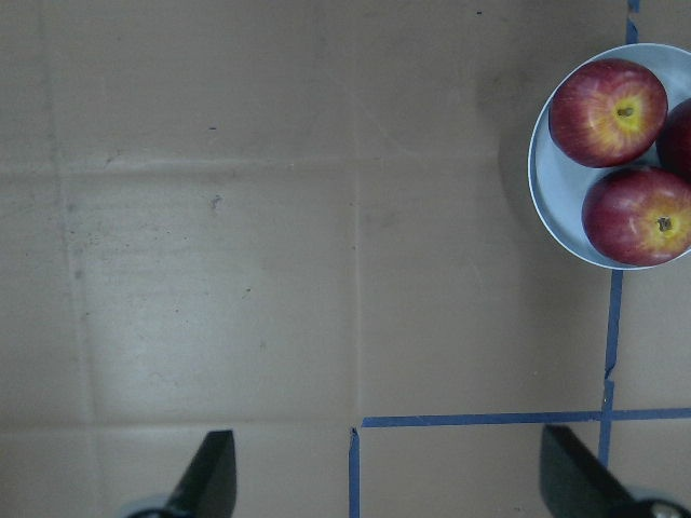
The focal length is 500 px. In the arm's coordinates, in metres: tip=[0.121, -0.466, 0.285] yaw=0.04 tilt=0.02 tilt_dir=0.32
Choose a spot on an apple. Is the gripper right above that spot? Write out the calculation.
Apple: pixel (608, 110)
Going straight down, the gripper lands at: (358, 294)
Offset right in the image ~ 0.176 m
Offset up in the image ~ 0.140 m
Image right, in the arm's axes = (cos(yaw), sin(yaw)) = (cos(0.04), sin(0.04)) = (0.999, 0.040)
Image up, in the arm's axes = (-sin(yaw), cos(yaw)) = (-0.040, 0.999)
Move = offset right * image right + offset up * image up = 0.176 * (0.999, 0.040) + 0.140 * (-0.040, 0.999) = (0.170, 0.147) m
Target = tip + move = (0.121, -0.466) + (0.170, 0.147) = (0.291, -0.319) m
Length of the move = sqrt(0.170**2 + 0.147**2) = 0.225 m
Lined up (within 0.02 m)? 0.225 >= 0.02, so no
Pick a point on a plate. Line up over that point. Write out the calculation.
Plate: pixel (559, 182)
Going straight down, the gripper lands at: (358, 294)
Offset right in the image ~ 0.171 m
Offset up in the image ~ 0.093 m
Image right, in the arm's axes = (cos(yaw), sin(yaw)) = (cos(0.04), sin(0.04)) = (0.999, 0.040)
Image up, in the arm's axes = (-sin(yaw), cos(yaw)) = (-0.040, 0.999)
Move = offset right * image right + offset up * image up = 0.171 * (0.999, 0.040) + 0.093 * (-0.040, 0.999) = (0.167, 0.100) m
Target = tip + move = (0.121, -0.466) + (0.167, 0.100) = (0.288, -0.366) m
Length of the move = sqrt(0.167**2 + 0.100**2) = 0.195 m
Already lined up (within 0.02 m)? 0.195 >= 0.02, so no
